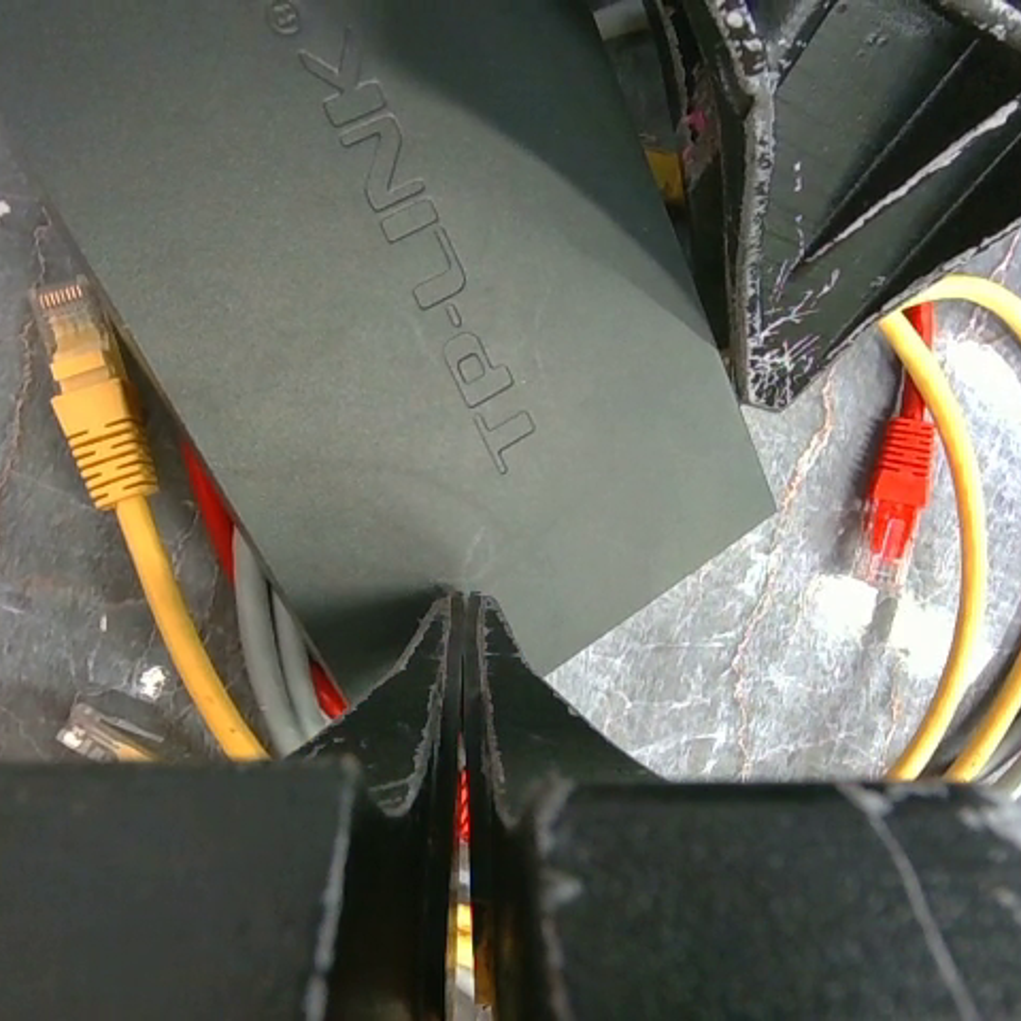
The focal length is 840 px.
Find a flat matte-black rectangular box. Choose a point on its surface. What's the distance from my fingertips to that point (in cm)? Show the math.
Where the fingertips would meet: pixel (464, 618), depth ≈ 14.9 cm
Flat matte-black rectangular box: pixel (420, 275), depth ≈ 14.3 cm
Ahead = object depth − fingertip depth = 14.3 − 14.9 = -0.6 cm
Right of the fingertips ≈ -0.8 cm
Down from the fingertips ≈ -5.9 cm
Distance = √(ahead² + right² + down²) = √((-0.6)² + (-0.8)² + (-5.9)²) = 6.0 cm
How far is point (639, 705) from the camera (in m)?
0.205
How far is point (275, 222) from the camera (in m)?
0.133
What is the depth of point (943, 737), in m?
0.233
